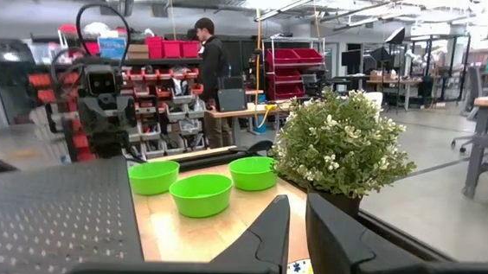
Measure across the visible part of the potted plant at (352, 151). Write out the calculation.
Real size ≈ 16.4 cm
Edges: (289, 115), (396, 177)
Size in pixels = √((396 − 289)² + (177 − 115)²) = 124 px
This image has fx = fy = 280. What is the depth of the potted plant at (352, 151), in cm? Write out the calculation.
Depth = focal length × real size ÷ size in pixels = 280 × 16.4 ÷ 124 = 37.0 cm
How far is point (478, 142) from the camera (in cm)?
244.5
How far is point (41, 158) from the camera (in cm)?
278.1
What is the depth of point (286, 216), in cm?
8.4
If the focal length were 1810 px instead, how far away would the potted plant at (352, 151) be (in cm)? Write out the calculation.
Depth = focal length × real size ÷ size in pixels = 1810 × 16.4 ÷ 124 = 239.4 cm
